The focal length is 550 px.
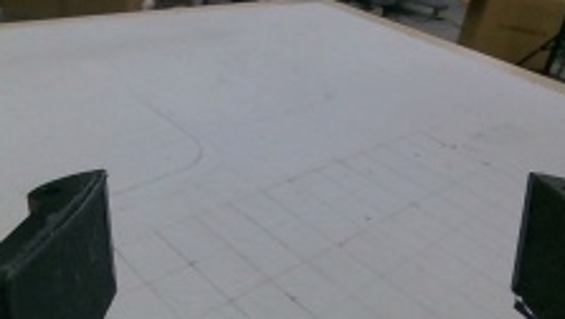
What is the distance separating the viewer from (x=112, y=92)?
0.331 metres

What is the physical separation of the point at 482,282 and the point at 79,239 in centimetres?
18.9

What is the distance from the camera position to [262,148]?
301 millimetres

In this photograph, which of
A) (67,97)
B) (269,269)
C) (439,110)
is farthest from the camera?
(439,110)

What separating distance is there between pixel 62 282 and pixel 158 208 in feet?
0.529

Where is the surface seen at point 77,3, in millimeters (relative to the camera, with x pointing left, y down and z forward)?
(837, -633, 2224)

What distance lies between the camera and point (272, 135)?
316mm

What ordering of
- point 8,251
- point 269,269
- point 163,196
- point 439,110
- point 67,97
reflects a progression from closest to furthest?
point 8,251 → point 269,269 → point 163,196 → point 67,97 → point 439,110

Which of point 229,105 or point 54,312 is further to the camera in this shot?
point 229,105

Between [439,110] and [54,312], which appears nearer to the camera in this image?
[54,312]

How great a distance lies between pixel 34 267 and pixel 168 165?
0.659 feet

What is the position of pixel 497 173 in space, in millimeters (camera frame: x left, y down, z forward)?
(-123, 8, 319)

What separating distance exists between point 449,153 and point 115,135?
19.4cm

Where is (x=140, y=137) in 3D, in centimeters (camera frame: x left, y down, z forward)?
(7.5, -1.1, 28.9)

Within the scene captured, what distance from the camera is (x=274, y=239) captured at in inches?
9.08

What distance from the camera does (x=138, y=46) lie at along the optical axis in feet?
1.338

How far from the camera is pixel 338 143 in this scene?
1.052ft

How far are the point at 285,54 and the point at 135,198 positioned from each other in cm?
24.0

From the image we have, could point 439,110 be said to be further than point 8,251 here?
Yes

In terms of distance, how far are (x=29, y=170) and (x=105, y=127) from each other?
0.180 ft

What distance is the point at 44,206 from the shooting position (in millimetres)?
83

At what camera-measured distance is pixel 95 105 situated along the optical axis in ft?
1.029

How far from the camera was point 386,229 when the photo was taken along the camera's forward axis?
25.2 centimetres
